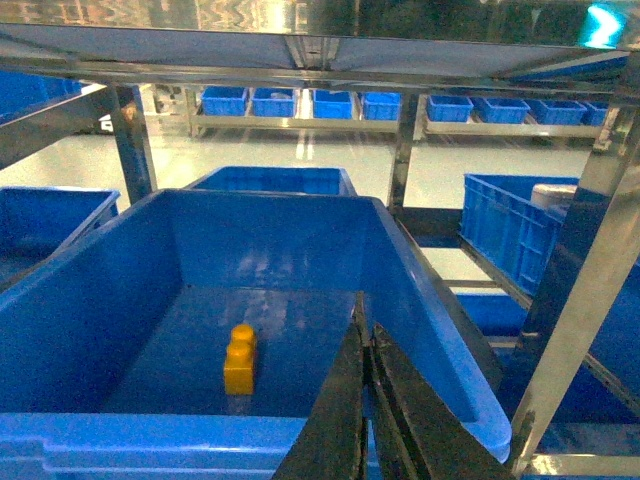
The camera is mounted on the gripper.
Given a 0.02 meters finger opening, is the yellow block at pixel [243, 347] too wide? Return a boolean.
True
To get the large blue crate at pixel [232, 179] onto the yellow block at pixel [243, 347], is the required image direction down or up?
Down
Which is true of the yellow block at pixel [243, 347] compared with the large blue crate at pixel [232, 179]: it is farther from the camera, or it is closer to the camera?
Closer
